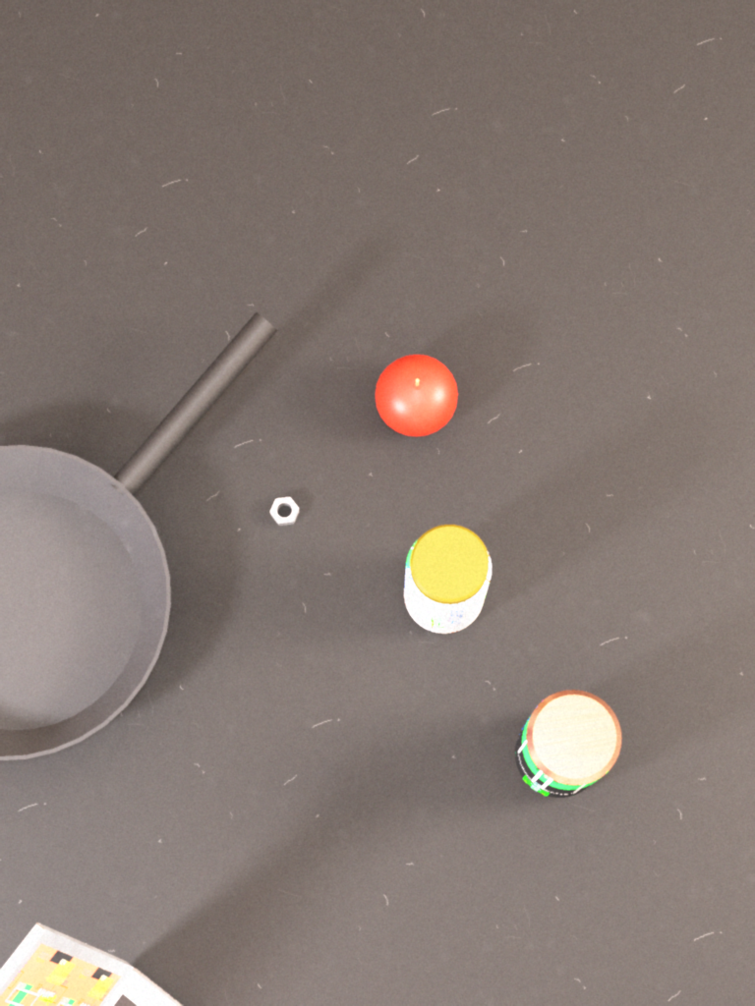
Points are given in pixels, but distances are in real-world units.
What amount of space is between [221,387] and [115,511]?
0.415ft

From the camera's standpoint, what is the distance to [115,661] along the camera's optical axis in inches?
55.39

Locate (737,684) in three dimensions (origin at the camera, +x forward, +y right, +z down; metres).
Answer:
(1.406, 0.275, 0.139)

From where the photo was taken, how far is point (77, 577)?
142.2 centimetres

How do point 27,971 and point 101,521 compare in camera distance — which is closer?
point 27,971

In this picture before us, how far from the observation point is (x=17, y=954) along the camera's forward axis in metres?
1.176

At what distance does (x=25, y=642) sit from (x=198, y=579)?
0.140m

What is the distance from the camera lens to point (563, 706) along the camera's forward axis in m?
1.280

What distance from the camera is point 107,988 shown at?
4.351ft

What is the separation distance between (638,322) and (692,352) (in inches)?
1.93

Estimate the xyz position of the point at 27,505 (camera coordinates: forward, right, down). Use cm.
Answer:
(143.6, -27.3, 0.2)

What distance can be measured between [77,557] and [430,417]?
294 millimetres

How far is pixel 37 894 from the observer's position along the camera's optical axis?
1370 millimetres

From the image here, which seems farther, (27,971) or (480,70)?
(480,70)

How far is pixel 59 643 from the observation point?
1410 mm

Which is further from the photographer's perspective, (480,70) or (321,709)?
(480,70)

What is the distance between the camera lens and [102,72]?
1.527 meters
